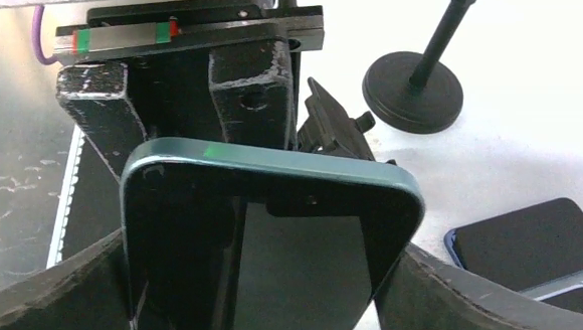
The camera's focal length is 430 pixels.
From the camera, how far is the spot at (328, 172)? 3.7 inches.
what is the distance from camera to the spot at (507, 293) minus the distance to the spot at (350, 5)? -19.6 inches.
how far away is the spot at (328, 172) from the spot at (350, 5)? 21.3 inches.
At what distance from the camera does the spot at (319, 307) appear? 4.9 inches.
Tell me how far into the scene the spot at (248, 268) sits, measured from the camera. 4.4 inches.
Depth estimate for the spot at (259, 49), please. 4.6 inches.
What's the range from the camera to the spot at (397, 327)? 4.7 inches.
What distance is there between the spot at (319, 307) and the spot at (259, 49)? 2.9 inches.
